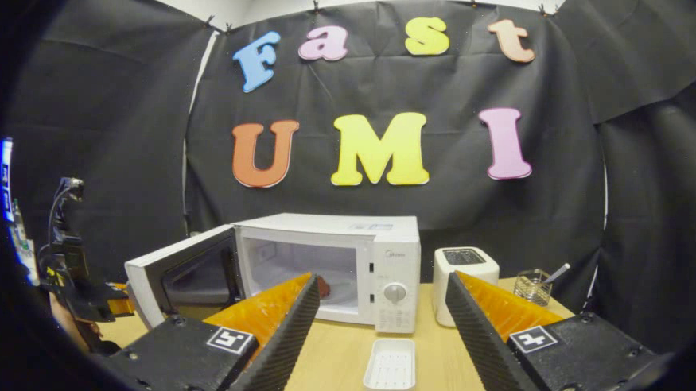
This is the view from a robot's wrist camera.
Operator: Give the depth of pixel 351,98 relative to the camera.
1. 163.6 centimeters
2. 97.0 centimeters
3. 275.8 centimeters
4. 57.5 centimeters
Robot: 2.
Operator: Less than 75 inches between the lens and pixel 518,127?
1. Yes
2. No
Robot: 1.
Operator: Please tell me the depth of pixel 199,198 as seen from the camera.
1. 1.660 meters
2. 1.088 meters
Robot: 2.
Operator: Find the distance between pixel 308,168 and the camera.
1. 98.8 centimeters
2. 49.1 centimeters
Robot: 1.
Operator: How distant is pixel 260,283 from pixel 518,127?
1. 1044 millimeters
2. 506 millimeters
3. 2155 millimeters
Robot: 1.
